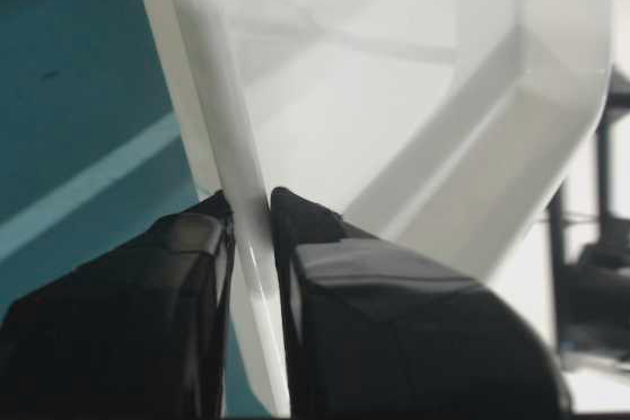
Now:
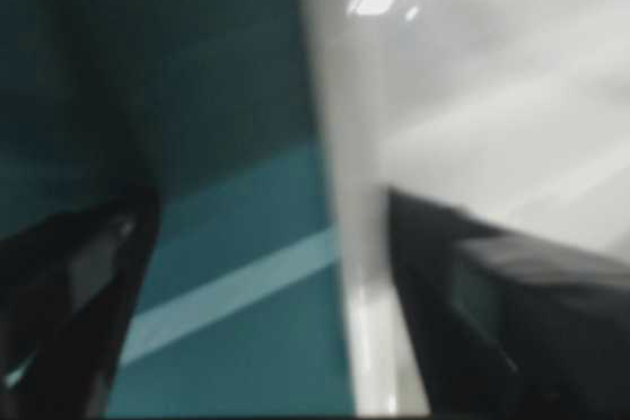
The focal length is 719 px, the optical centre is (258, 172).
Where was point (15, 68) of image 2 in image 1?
out of view
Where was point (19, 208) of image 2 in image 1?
out of view
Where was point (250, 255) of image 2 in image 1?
out of view
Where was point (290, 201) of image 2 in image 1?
out of view
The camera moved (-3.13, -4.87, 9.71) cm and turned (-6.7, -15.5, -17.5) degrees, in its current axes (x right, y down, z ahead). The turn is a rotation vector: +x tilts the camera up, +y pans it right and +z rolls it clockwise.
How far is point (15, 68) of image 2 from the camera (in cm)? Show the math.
Same point in image 1: out of view, so can't triangulate
Estimated depth ≈ 13.2 cm
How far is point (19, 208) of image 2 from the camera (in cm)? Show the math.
Same point in image 1: out of view, so can't triangulate
Estimated depth ≈ 14.3 cm
